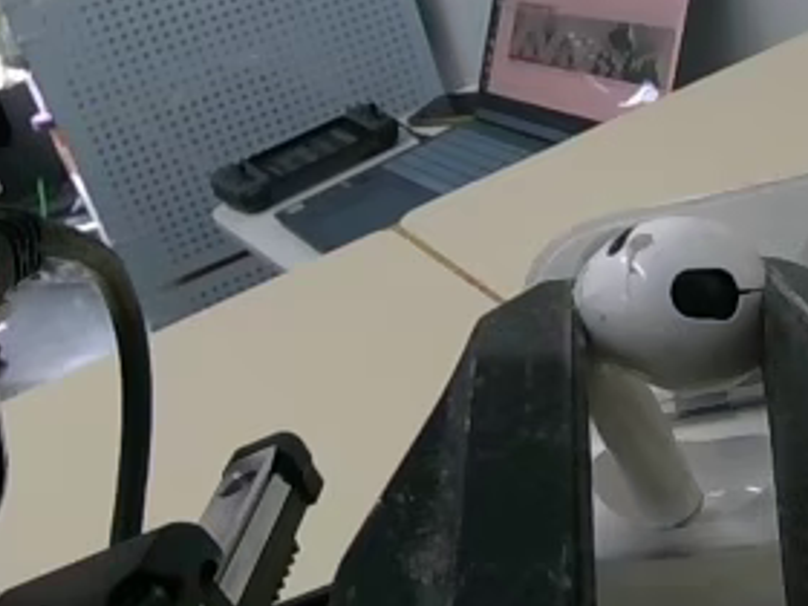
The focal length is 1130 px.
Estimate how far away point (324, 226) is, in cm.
103.3
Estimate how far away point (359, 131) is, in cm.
120.8
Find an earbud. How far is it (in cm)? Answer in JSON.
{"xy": [670, 292], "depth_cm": 9.5}
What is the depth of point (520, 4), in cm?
114.8
